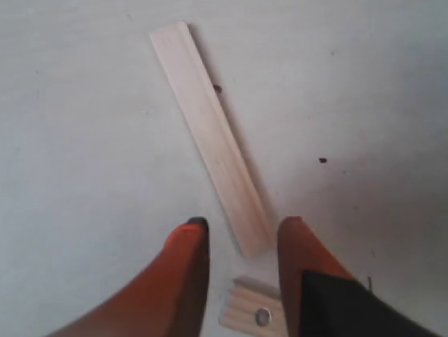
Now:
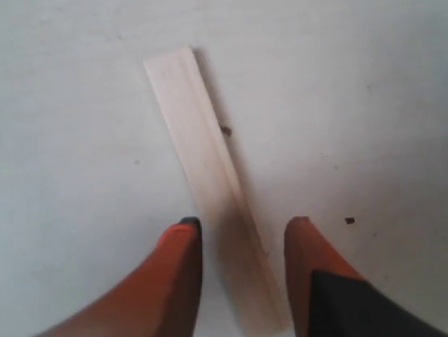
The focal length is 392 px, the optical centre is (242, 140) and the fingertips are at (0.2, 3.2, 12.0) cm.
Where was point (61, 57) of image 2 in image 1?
[83, 31]
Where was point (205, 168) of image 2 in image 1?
[202, 118]
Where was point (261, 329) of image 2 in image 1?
[253, 246]
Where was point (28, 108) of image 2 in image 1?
[59, 72]
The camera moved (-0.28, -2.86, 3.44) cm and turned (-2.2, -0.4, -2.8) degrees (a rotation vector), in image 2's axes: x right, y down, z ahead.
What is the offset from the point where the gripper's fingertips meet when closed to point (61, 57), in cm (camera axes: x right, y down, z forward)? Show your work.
Match in image 1: (83, 31)
Lens distortion: small
With the camera's turn undone = (83, 31) rotated by (2.2, 0.4, 2.8) degrees = (90, 7)
Shift in y = 7 - 57 = -50 px
Pixels from centre = 7 - 140 = -133 px
Depth = (focal length * move down - pixels from centre * move ahead) / shift = (392 * (-2.86) - (-133) * 3.44) / (-50) = (-1121.12 - (-457.52)) / (-50) = -663.6 / (-50) = 13.3 cm
Right of the camera = (x - centre x) * depth / focal length = (61 - 242) * 13.3 / 392 = -6.1 cm
Down from the camera = (y - centre y) * depth / focal length = (57 - 140) * 13.3 / 392 = -2.8 cm
From the fingertips = (right, down, depth) - fingertips = (-6.1, -2.8, 13.3) - (0.2, 3.2, 12.0) = (-6.3, -6.0, 1.3) cm
Is that point where the fingertips would close? no
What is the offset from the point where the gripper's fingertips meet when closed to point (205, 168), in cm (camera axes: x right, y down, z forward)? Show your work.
Match in image 1: (202, 118)
Lens distortion: small
With the camera's turn undone = (202, 118) rotated by (2.2, 0.4, 2.8) degrees = (206, 101)
Shift in y = 101 - 168 = -67 px
Pixels from centre = 101 - 140 = -39 px
Depth = (focal length * move down - pixels from centre * move ahead) / shift = (392 * (-2.86) - (-39) * 3.44) / (-67) = (-1121.12 - (-134.16)) / (-67) = -986.96 / (-67) = 14.7 cm
Right of the camera = (x - centre x) * depth / focal length = (205 - 242) * 14.7 / 392 = -1.4 cm
Down from the camera = (y - centre y) * depth / focal length = (168 - 140) * 14.7 / 392 = 1.0 cm
From the fingertips = (right, down, depth) - fingertips = (-1.4, 1.0, 14.7) - (0.2, 3.2, 12.0) = (-1.6, -2.2, 2.7) cm
Is that point where the fingertips would close? no
